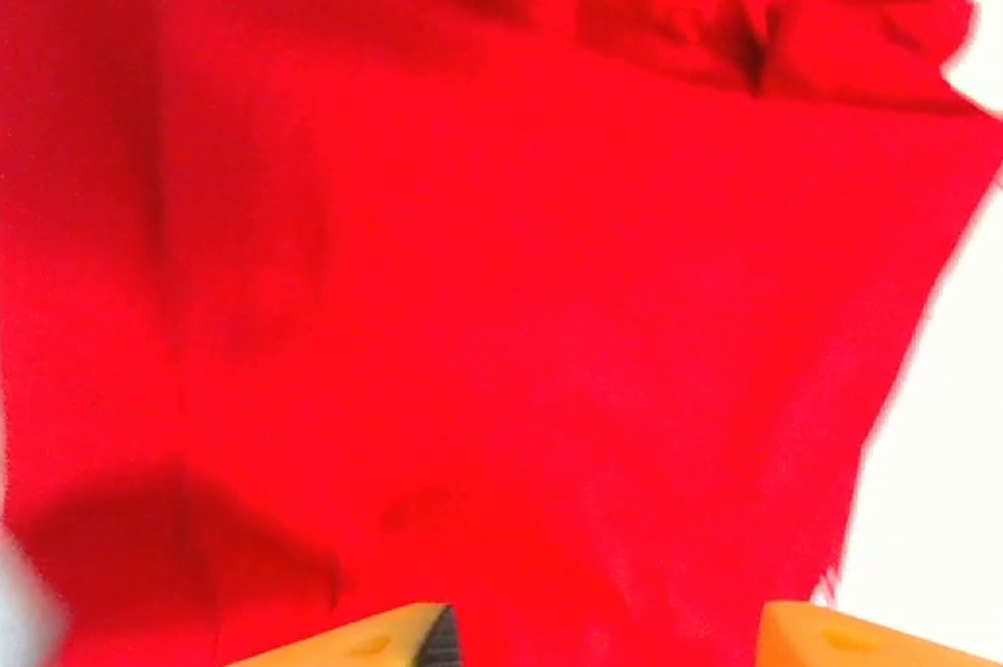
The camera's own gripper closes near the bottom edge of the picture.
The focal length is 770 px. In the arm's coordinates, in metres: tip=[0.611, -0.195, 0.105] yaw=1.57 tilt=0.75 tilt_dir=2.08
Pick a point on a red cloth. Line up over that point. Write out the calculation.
Red cloth: pixel (518, 243)
Where the gripper would land: (362, 499)
Offset right in the picture ≈ 0.037 m
Offset up in the picture ≈ 0.051 m
Picture right, in the arm's axes = (cos(yaw), sin(yaw)) = (cos(1.57), sin(1.57)) = (0.001, 1.000)
Picture up, in the arm's axes = (-sin(yaw), cos(yaw)) = (-1.000, 0.001)
Move = offset right × picture right + offset up × picture up = 0.037 × (0.001, 1.000) + 0.051 × (-1.000, 0.001) = (-0.051, 0.037) m
Goal = tip + move = (0.611, -0.195) + (-0.051, 0.037) = (0.560, -0.158) m
Distance to move = √((-0.051)² + 0.037²) = 0.063 m
Already lined up (within 0.02 m)? 0.063 ≥ 0.02, so no
